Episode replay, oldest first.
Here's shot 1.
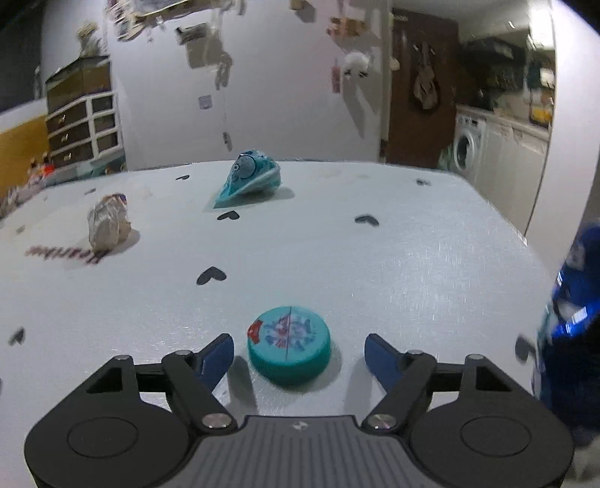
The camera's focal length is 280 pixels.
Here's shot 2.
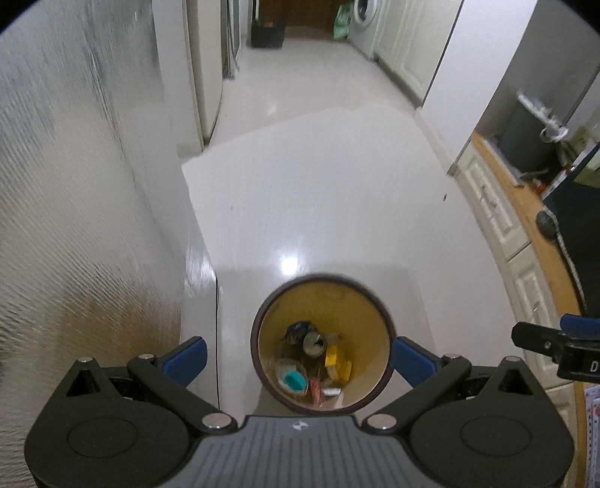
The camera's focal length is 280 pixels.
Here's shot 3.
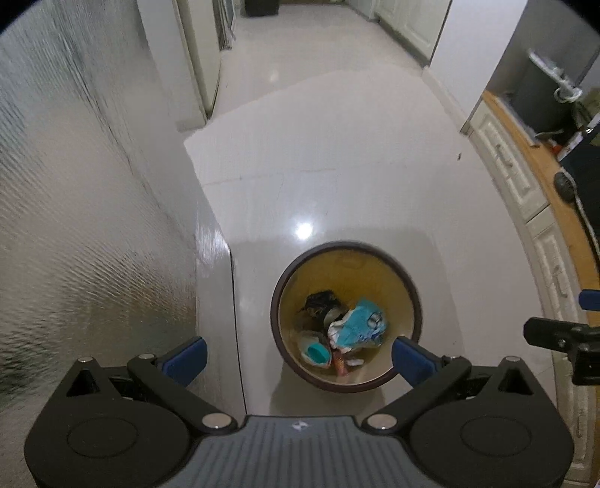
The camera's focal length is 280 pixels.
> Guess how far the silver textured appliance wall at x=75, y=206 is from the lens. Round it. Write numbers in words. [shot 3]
twelve centimetres
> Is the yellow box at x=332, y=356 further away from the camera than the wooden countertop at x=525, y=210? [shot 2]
no
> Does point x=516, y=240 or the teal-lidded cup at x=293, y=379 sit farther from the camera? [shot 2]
point x=516, y=240
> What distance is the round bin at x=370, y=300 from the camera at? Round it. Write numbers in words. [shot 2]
fifty centimetres
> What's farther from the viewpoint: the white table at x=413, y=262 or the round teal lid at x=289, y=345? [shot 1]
the white table
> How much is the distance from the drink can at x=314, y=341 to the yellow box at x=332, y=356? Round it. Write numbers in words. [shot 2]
five centimetres
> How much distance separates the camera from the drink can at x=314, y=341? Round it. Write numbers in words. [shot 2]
sixty centimetres
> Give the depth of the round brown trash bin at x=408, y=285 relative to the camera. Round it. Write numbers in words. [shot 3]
forty-five centimetres
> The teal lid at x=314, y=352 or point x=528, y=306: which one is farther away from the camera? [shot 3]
point x=528, y=306
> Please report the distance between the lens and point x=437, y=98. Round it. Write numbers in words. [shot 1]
two hundred twenty-nine centimetres
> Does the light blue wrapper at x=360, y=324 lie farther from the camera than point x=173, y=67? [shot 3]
no
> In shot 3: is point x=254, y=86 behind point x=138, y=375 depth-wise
yes
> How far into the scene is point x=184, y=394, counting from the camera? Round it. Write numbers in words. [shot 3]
seven centimetres
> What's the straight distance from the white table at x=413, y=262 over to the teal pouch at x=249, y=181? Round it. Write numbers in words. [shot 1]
twenty-two centimetres
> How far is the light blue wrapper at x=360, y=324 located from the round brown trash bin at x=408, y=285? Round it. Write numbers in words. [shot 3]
thirteen centimetres
